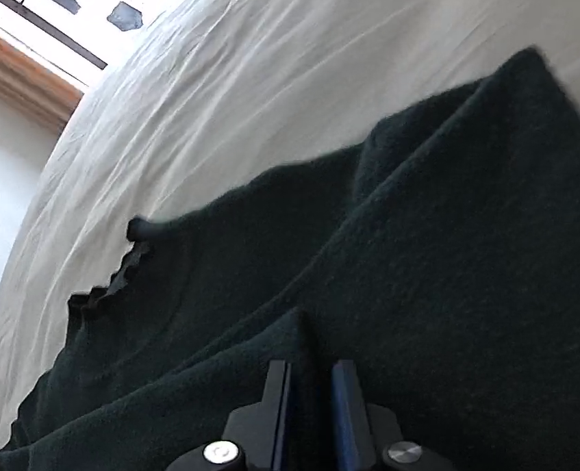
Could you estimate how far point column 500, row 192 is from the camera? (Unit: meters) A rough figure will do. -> 0.13 m or so.
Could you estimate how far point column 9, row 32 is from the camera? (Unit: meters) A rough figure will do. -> 1.85 m or so.
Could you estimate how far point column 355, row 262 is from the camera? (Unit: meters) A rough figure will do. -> 0.16 m or so.
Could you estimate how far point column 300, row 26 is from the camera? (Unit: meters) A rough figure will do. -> 0.35 m or so.
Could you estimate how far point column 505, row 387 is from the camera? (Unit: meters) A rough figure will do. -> 0.10 m or so.
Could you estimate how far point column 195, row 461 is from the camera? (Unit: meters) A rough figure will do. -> 0.07 m or so.
